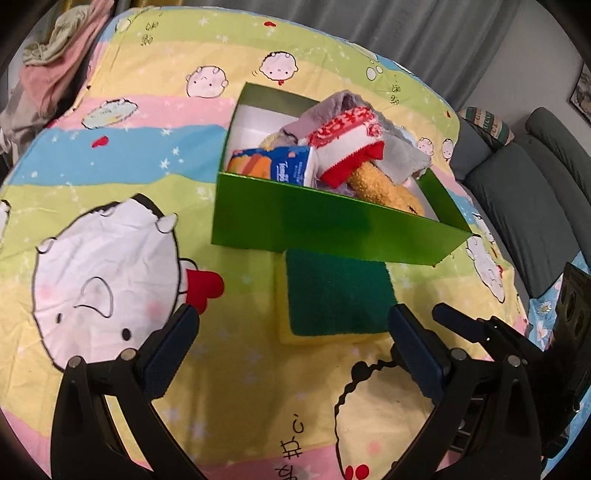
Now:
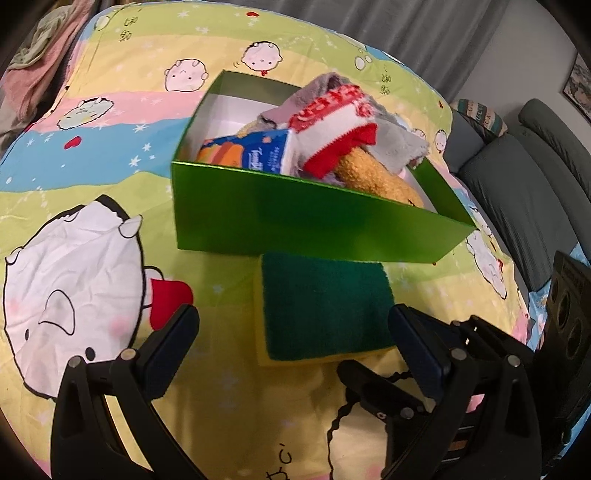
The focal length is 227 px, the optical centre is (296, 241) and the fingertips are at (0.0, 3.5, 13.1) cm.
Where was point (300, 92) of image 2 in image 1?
[317, 107]
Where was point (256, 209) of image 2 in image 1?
[282, 213]
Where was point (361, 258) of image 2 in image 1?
[367, 257]
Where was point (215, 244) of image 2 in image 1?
[243, 241]
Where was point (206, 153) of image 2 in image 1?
[237, 163]
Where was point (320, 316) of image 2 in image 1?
[333, 302]
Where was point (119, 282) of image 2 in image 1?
[156, 271]
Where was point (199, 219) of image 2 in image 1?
[231, 220]
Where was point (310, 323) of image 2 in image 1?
[325, 308]
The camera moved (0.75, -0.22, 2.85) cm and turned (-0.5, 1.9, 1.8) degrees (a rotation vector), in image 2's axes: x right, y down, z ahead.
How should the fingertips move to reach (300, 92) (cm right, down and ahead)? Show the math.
Match in image 1: (317, 107)
Lens distortion: too large to triangulate
Depth by eye: about 19.7 cm
Right of the camera: about 0.4 cm
Down from the camera: about -15.4 cm
From the fingertips = (right, down, depth) - fingertips = (0.4, -15.4, 19.7) - (0.0, 3.5, 13.1) = (0.4, -18.9, 6.6) cm
Would closing now pinch that exact spot? no
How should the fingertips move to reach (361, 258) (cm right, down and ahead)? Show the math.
Match in image 1: (367, 257)
Lens distortion: small
Without the rotation = (367, 257) rotated by (0.5, -1.9, -1.8) degrees = (359, 253)
Disparity in y = 253 - 258 = -5 px, too small to triangulate
Depth by eye: about 18.8 cm
Right of the camera = (x - centre x) * depth / focal length = (361 - 296) * 18.8 / 227 = 5.4 cm
Down from the camera = (y - centre y) * depth / focal length = (258 - 241) * 18.8 / 227 = 1.4 cm
From the fingertips = (right, down, depth) - fingertips = (5.4, 1.4, 18.8) - (0.0, 3.5, 13.1) = (5.4, -2.1, 5.7) cm
Would closing now pinch that exact spot? no
